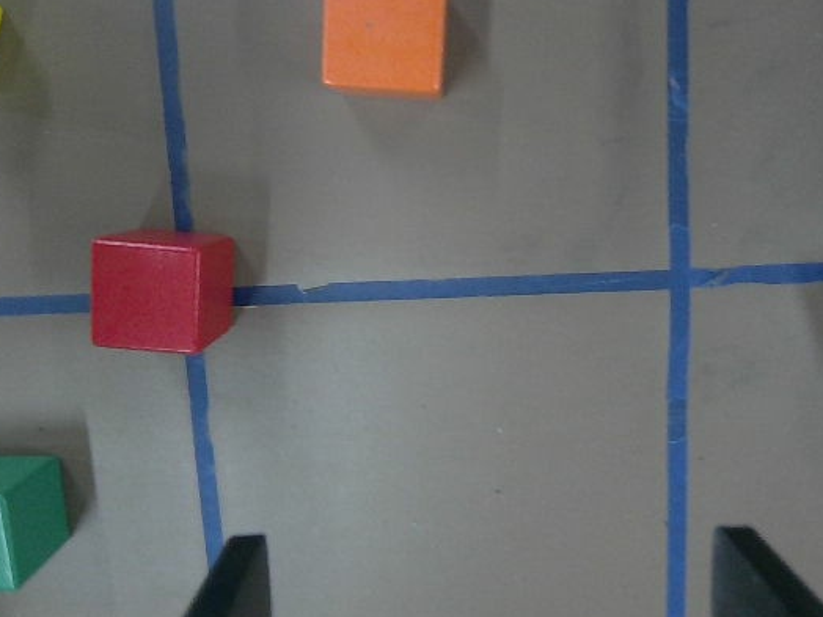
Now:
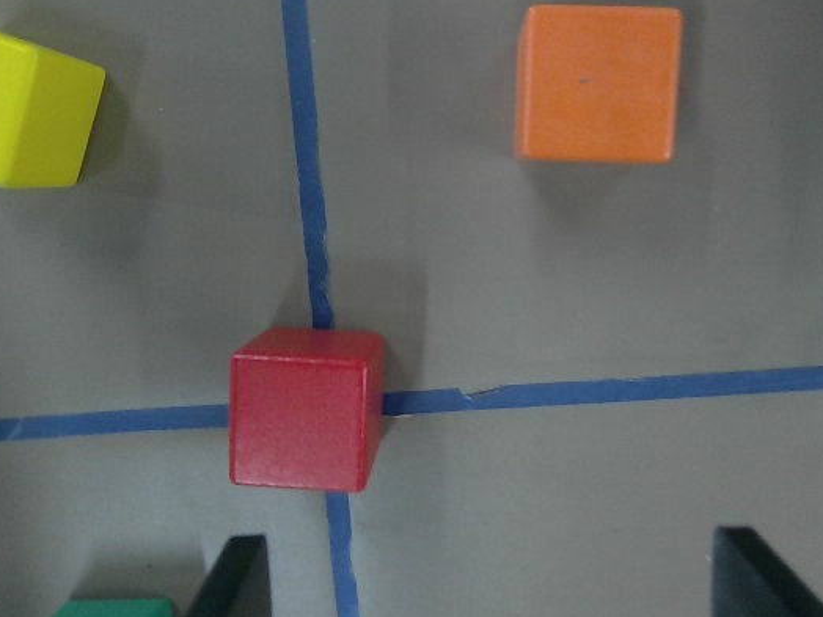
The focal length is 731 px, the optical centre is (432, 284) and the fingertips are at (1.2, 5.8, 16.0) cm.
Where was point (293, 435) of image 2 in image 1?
[142, 308]
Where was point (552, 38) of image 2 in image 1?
out of view
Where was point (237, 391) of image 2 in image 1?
[97, 271]
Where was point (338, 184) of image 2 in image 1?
[195, 110]
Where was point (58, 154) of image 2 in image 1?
out of view
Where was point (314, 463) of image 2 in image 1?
[159, 331]
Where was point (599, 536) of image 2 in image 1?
[410, 410]
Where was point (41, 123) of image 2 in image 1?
out of view
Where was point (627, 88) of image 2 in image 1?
[403, 33]
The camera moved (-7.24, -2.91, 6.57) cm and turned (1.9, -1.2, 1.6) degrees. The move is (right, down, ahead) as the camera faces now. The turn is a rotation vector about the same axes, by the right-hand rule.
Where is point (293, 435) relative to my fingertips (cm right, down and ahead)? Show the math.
Match in image 1: (142, 308)
Lens distortion: small
With the camera's turn undone = (142, 308) rotated by (-1.9, 1.2, -1.6) degrees = (160, 340)
Disparity in x = 160 - 293 = -133 px
Pixels from centre = 160 - 432 = -272 px
Depth = (focal length * move right - pixels from centre * move ahead) / disparity = (731 * (-7.24) - (-272) * 6.57) / (-133) = (-5292.44 - (-1787.04)) / (-133) = -3505.4 / (-133) = 26.4 cm
Right of the camera = (x - centre x) * depth / focal length = (293 - 432) * 26.4 / 731 = -5.0 cm
Down from the camera = (y - centre y) * depth / focal length = (435 - 284) * 26.4 / 731 = 5.5 cm
Offset = (right, down, depth) - fingertips = (-5.0, 5.5, 26.4) - (1.2, 5.8, 16.0) = (-6.2, -0.3, 10.4) cm
Is that point where the fingertips would close? no
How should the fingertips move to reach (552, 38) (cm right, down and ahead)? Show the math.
Match in image 1: out of view, so can't triangulate
Depth ≈ 23.8 cm
Right of the camera = (x - centre x) * depth / focal length = (552 - 432) * 23.8 / 731 = 3.9 cm
Down from the camera = (y - centre y) * depth / focal length = (38 - 284) * 23.8 / 731 = -8.0 cm
Offset = (right, down, depth) - fingertips = (3.9, -8.0, 23.8) - (1.2, 5.8, 16.0) = (2.7, -13.8, 7.8) cm
Is that point where the fingertips would close? no
